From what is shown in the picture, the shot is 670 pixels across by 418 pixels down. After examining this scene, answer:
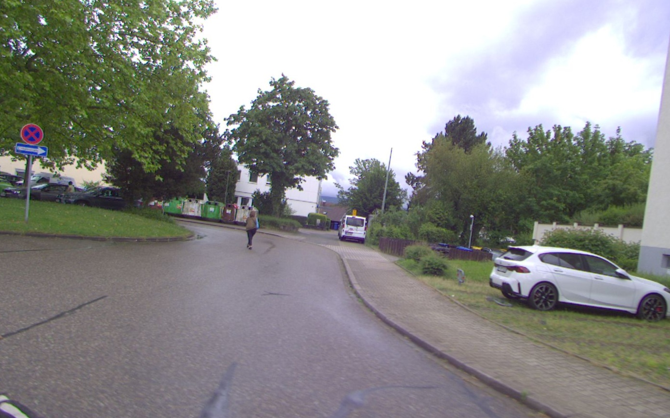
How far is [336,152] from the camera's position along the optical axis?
143ft

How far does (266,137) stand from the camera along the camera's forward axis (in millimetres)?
38709

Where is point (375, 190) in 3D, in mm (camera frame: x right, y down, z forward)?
(6264, -2664, 72025)

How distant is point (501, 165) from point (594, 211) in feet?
25.8

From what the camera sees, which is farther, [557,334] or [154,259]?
[154,259]

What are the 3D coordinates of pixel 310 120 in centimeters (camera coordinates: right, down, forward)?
(-195, -708, 3982)

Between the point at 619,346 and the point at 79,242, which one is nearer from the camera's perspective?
the point at 619,346

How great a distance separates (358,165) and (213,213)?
44422mm

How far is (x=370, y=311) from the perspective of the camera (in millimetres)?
9071

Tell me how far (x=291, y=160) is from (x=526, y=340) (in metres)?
34.3

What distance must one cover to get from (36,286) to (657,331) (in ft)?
38.8

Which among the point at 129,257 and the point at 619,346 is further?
the point at 129,257

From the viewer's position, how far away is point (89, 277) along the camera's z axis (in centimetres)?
886

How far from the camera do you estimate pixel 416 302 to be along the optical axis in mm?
10366

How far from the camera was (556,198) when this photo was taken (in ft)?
133

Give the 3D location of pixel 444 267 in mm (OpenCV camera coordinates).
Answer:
(3584, 1838, 15294)

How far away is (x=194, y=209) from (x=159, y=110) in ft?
55.7

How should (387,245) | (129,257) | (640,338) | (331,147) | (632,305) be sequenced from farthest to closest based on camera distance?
(331,147), (387,245), (129,257), (632,305), (640,338)

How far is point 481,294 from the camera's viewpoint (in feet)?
42.2

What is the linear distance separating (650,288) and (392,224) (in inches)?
1040

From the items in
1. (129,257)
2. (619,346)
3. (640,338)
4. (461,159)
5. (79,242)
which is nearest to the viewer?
(619,346)

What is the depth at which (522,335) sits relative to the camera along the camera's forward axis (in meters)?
7.71

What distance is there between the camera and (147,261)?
12.2 metres
